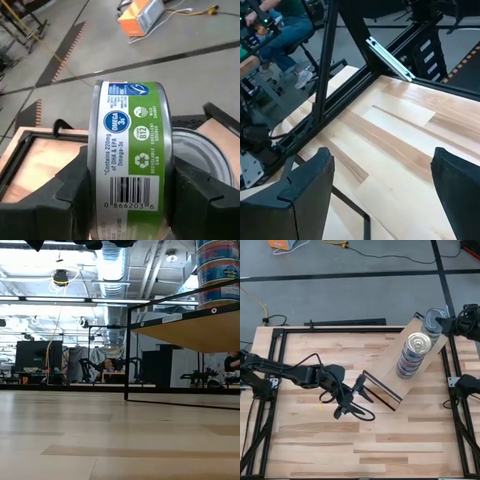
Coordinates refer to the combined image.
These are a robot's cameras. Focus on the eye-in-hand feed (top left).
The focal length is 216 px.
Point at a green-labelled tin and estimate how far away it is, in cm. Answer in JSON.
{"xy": [131, 160], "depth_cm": 8.3}
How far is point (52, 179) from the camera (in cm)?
7.3
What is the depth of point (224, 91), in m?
1.533
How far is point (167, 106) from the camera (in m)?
0.092
